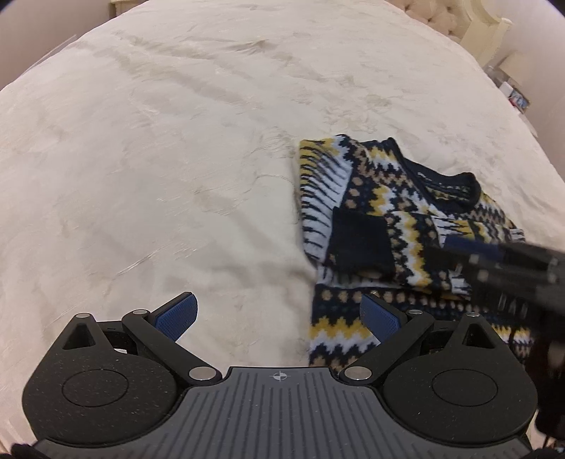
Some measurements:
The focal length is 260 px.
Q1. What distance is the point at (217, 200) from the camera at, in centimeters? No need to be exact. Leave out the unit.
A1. 25

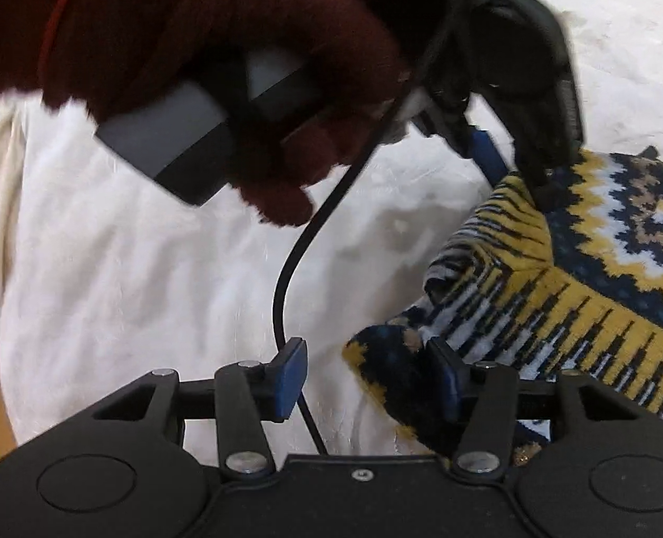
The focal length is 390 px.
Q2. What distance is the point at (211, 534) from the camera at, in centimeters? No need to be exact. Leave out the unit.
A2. 4

